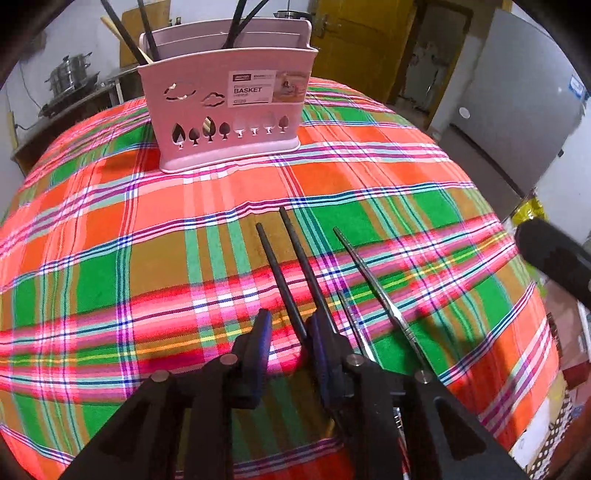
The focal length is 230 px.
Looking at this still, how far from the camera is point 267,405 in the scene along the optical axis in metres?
0.101

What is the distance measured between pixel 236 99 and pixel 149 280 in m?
0.156

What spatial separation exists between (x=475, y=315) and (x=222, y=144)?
0.270 meters

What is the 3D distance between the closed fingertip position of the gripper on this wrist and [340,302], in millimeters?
31

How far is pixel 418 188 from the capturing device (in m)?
0.206

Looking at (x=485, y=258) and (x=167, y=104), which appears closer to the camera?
(x=167, y=104)

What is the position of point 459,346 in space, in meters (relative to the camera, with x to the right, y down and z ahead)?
(0.121, 0.064, 0.123)

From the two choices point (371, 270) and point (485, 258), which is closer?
point (371, 270)

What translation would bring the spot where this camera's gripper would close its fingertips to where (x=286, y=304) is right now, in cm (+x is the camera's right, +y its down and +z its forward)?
(-0.4, -0.8, 0.2)

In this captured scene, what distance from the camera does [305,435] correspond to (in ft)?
0.308

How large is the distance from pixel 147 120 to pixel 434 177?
376 mm

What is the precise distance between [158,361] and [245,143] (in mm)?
195

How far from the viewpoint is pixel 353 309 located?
13.5 centimetres

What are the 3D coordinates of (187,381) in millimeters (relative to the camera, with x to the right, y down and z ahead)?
(-39, 46, 69)

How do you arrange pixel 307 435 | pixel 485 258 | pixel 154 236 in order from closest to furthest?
1. pixel 307 435
2. pixel 154 236
3. pixel 485 258

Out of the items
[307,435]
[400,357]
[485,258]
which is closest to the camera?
[307,435]

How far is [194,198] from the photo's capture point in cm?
16.6

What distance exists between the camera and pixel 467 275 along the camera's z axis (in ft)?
0.519

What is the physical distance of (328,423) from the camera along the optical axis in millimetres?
98

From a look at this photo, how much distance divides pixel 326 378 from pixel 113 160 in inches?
11.34

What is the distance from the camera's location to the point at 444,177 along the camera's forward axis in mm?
228

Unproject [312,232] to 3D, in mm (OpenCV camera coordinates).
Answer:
(14, -18, 161)

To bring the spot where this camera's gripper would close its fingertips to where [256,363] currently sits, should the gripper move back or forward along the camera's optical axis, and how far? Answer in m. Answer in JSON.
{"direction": "back", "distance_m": 0.051}

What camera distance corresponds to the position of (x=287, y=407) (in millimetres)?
102

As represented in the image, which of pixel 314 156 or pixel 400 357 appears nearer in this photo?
pixel 400 357

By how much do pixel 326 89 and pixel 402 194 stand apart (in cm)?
28.5

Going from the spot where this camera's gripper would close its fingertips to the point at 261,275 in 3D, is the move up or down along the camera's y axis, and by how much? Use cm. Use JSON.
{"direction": "up", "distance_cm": 2.4}
